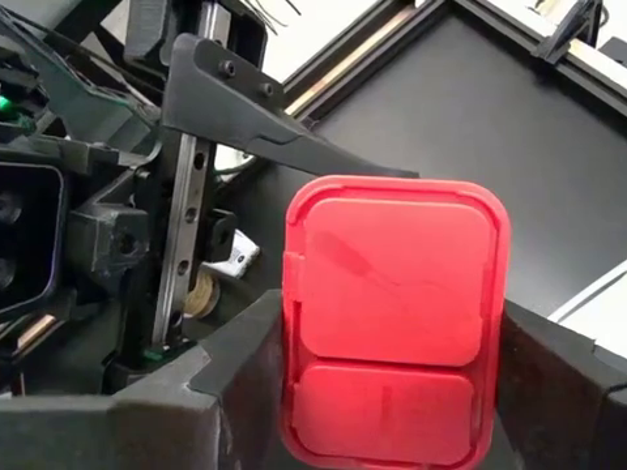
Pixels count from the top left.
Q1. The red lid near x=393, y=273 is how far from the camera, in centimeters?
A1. 9.8

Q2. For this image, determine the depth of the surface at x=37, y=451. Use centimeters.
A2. 3.8

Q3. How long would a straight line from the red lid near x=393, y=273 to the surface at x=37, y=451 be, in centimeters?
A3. 7.4

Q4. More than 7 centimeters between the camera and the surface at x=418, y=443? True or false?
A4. True.

